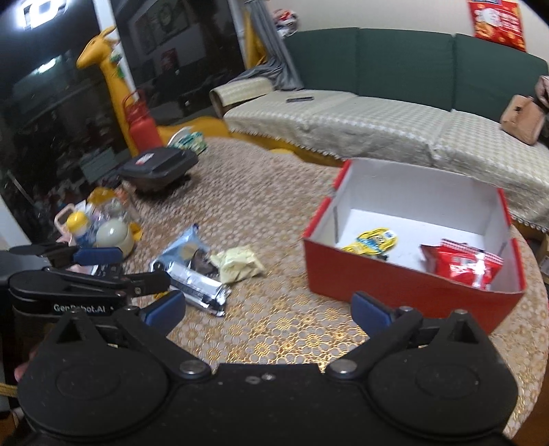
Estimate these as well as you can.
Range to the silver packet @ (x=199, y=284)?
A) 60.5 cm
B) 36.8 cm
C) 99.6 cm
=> B
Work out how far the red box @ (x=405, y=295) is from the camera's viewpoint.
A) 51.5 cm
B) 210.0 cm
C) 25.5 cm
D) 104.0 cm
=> C
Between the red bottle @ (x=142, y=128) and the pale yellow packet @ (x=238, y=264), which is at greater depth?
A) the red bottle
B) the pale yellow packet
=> A
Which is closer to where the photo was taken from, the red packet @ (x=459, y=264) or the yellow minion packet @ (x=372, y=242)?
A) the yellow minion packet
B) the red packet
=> B
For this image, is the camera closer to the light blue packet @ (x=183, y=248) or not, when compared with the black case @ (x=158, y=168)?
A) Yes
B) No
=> A
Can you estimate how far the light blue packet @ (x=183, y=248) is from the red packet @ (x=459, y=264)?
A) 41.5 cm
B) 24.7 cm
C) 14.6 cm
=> A
